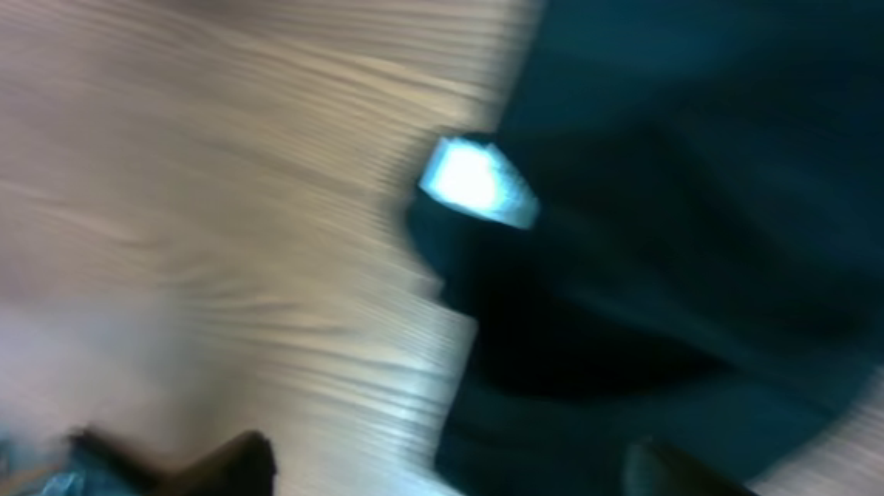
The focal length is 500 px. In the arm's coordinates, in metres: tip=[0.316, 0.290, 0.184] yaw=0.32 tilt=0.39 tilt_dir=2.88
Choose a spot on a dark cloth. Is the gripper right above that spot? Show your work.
Dark cloth: at (720, 136)
Where the gripper would land: (564, 271)
Gap right in the picture ≈ 0.067 m
Gap up in the picture ≈ 0.067 m
Picture right, in the arm's axes = (cos(yaw), sin(yaw)) = (cos(0.32), sin(0.32)) = (0.949, 0.315)
Picture up, in the arm's axes = (-sin(yaw), cos(yaw)) = (-0.315, 0.949)
Move = gap right × picture right + gap up × picture up = 0.067 × (0.949, 0.315) + 0.067 × (-0.315, 0.949) = (0.042, 0.085) m
Target = tip + move = (0.316, 0.290) + (0.042, 0.085) = (0.358, 0.375) m
Length of the move = √(0.042² + 0.085²) = 0.095 m
Lined up (within 0.02 m)? 0.095 ≥ 0.02, so no
